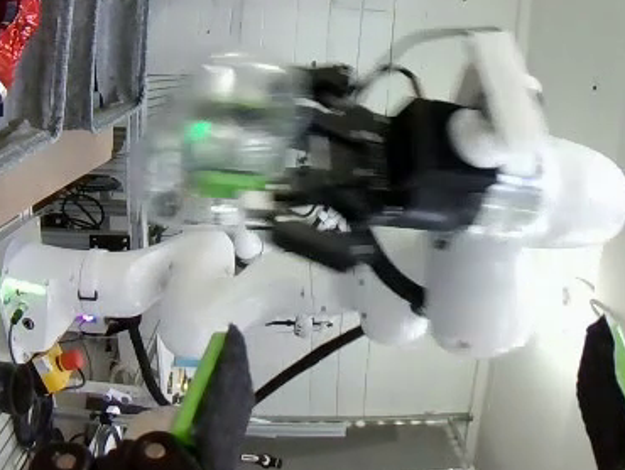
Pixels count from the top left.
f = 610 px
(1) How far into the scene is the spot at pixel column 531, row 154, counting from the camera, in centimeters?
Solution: 37.4 cm, roughly.
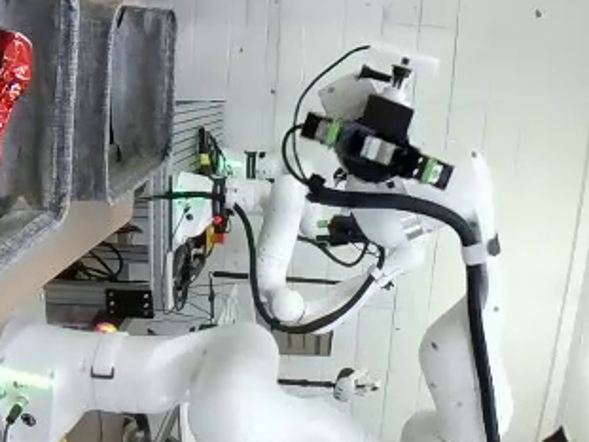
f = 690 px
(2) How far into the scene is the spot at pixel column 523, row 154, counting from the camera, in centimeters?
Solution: 372.1 cm, roughly.
